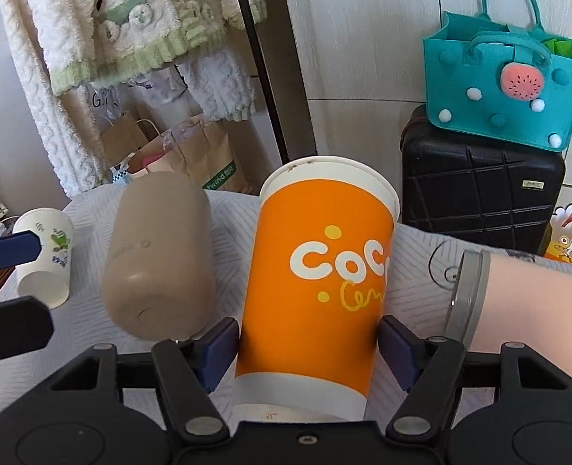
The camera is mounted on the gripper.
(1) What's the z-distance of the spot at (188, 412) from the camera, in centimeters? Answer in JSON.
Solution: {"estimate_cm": 6.1}
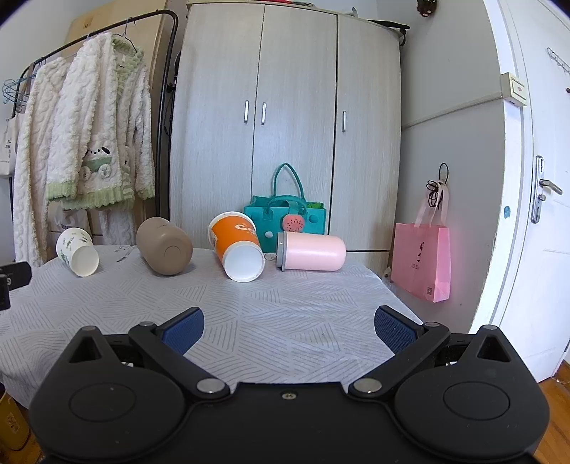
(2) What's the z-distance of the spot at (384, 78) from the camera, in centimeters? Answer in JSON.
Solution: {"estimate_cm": 103.3}
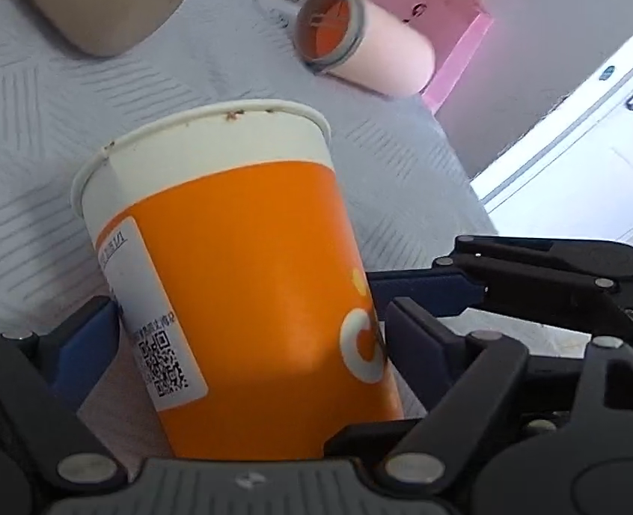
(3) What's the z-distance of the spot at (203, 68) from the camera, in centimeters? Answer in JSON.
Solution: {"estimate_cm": 29.3}
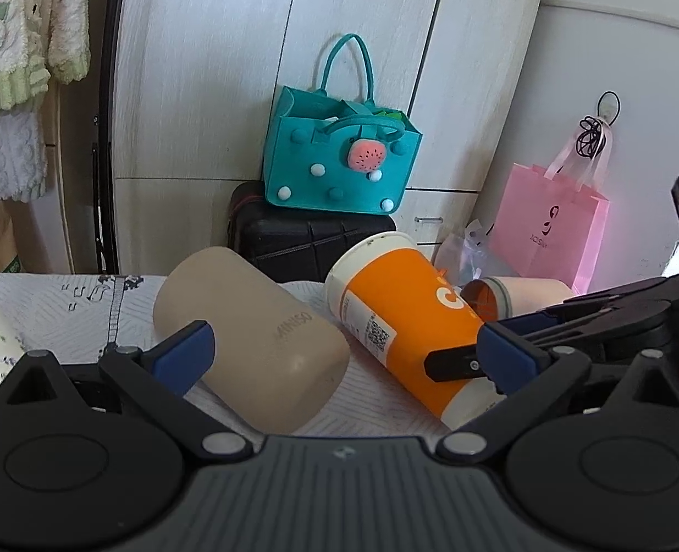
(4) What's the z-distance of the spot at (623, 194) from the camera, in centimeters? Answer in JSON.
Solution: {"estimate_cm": 75.2}
